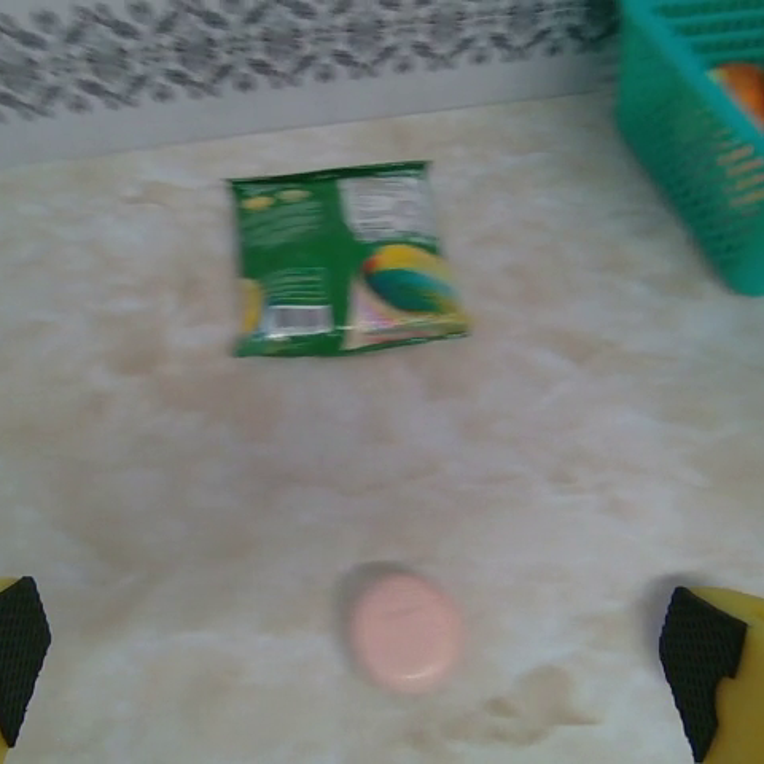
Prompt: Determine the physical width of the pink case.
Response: ~4.7 cm

